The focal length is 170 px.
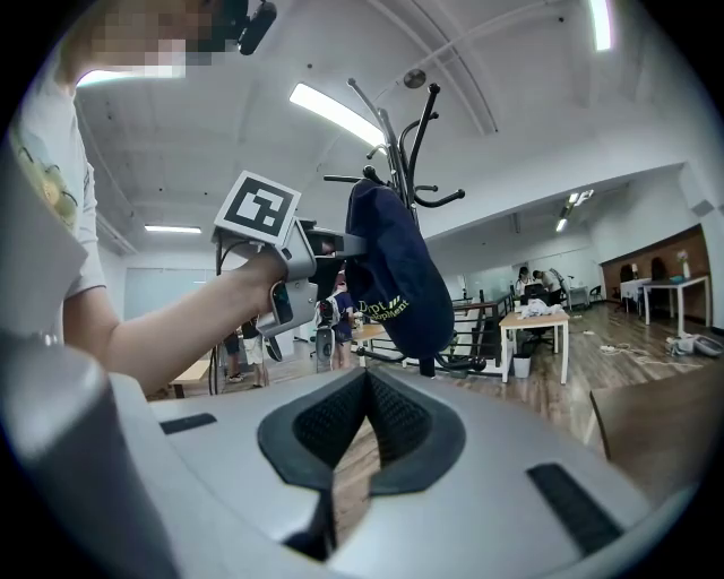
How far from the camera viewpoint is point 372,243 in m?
0.201

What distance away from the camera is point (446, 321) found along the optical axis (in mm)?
191

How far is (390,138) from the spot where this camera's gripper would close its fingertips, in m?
0.517

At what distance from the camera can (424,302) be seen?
181 millimetres

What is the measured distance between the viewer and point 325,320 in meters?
1.946

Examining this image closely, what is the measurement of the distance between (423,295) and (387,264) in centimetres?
5.3

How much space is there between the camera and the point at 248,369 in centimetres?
256.2

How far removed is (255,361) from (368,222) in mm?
2396

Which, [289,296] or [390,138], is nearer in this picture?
[289,296]

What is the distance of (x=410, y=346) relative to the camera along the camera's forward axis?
19.9cm

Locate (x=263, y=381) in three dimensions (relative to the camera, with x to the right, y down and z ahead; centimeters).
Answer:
(-136.2, 128.6, 192.7)

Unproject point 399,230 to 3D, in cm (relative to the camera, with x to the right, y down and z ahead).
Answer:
(4.0, -6.3, 18.5)

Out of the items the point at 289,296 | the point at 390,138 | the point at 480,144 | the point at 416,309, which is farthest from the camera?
the point at 480,144

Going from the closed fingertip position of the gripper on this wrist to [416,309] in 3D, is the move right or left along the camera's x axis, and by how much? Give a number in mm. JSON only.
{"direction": "right", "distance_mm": 64}

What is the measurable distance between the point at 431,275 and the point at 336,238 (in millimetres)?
113

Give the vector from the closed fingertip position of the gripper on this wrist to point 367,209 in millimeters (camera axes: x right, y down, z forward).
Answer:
(10, -148, 95)

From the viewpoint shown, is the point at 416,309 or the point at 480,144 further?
the point at 480,144

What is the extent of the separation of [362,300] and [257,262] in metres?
0.121

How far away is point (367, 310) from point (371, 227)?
0.330ft

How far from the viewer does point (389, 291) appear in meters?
0.185

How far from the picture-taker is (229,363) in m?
2.164

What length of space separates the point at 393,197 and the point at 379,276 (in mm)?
98

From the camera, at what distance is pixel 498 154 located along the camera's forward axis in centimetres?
158.1

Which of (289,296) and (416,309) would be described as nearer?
(289,296)

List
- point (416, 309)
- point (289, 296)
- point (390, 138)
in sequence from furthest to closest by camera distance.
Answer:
point (390, 138), point (416, 309), point (289, 296)

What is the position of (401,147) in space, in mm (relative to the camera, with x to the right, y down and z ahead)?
(96, -362, 368)
